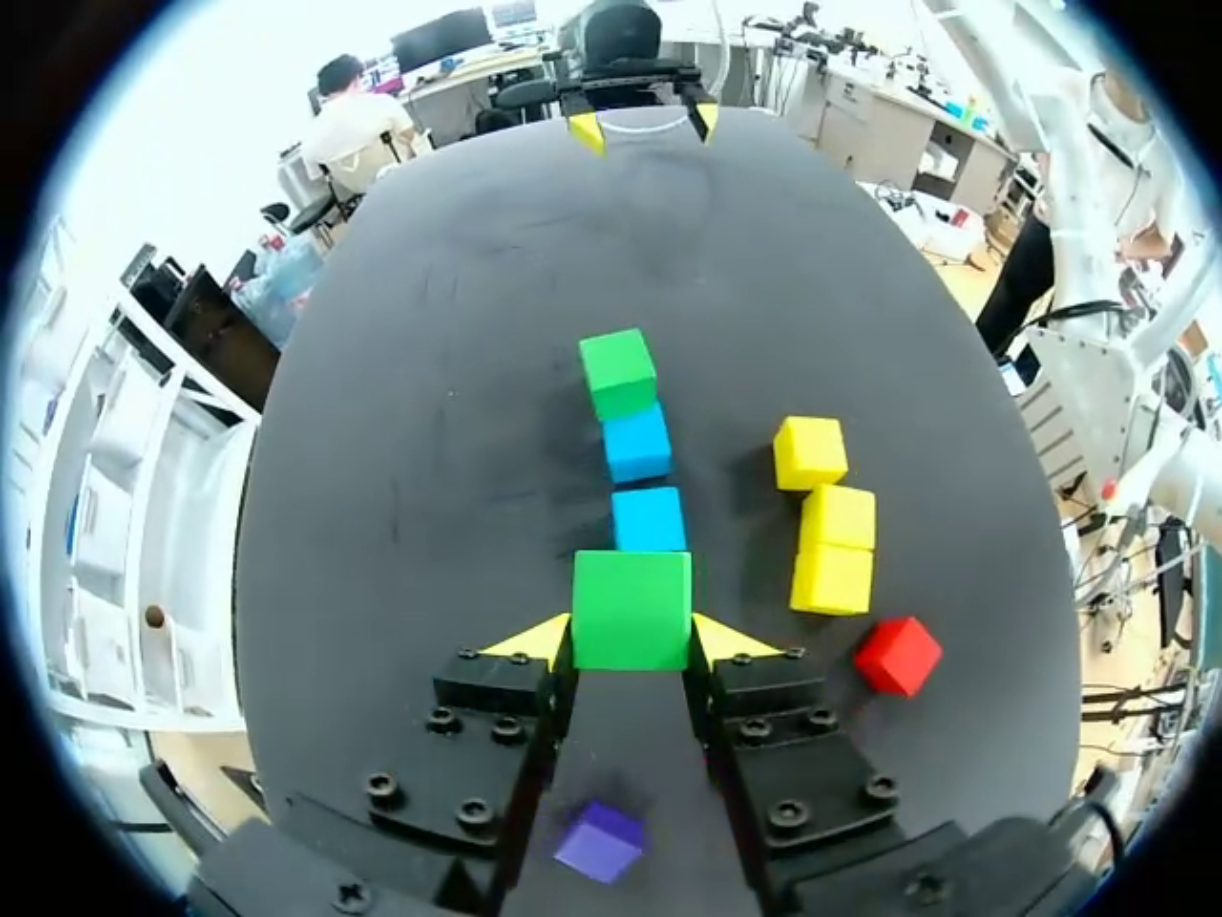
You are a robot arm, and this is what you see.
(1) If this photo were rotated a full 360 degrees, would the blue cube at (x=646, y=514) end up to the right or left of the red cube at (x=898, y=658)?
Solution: Left
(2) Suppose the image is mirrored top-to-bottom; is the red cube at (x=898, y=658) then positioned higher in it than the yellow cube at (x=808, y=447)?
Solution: Yes
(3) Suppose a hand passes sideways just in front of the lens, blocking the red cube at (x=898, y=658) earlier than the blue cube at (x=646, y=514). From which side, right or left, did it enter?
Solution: Right
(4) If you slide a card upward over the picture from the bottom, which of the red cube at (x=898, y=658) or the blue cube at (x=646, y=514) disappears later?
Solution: The blue cube
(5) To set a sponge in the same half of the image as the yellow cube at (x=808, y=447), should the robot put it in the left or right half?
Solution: Right
